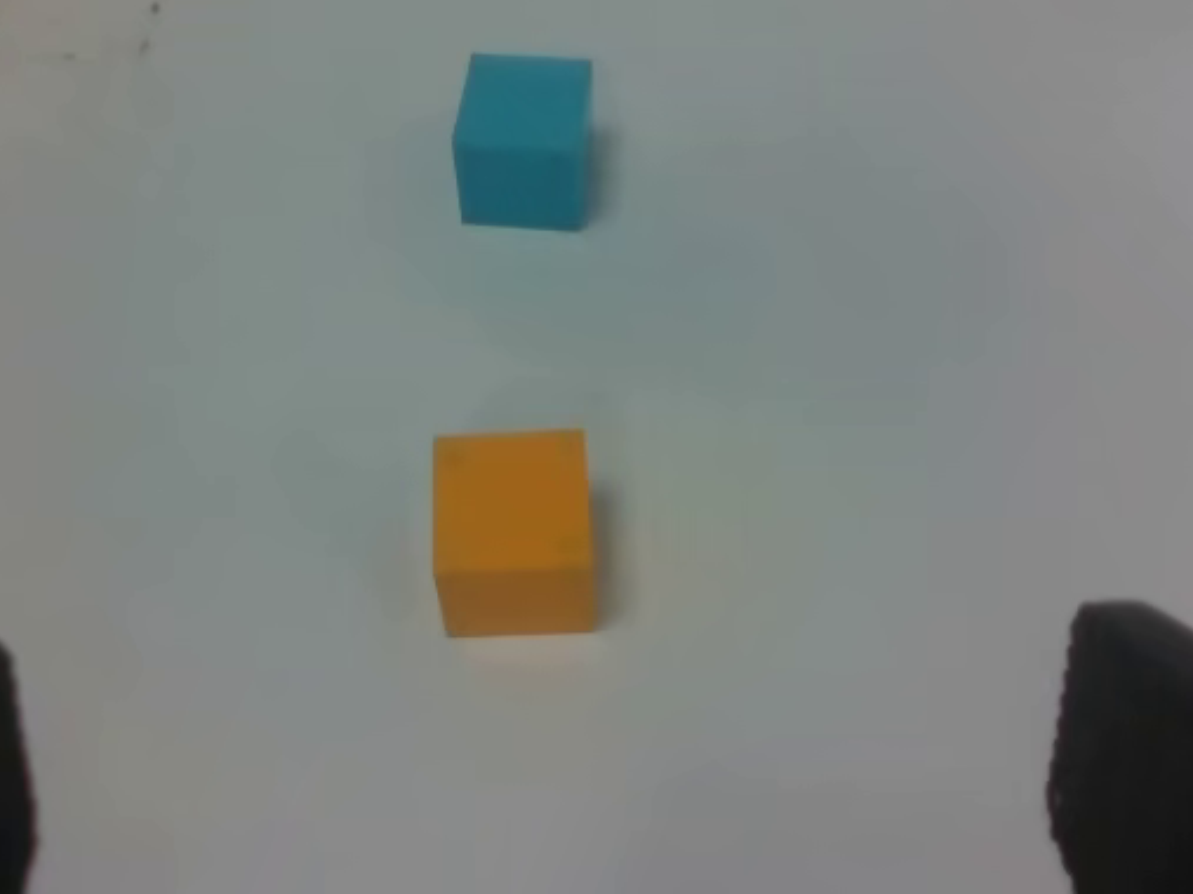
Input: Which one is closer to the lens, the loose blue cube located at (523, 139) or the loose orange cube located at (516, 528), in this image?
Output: the loose orange cube
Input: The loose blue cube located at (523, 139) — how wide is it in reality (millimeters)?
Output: around 43mm
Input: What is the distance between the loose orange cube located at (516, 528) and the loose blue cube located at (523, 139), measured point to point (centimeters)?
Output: around 13.7cm
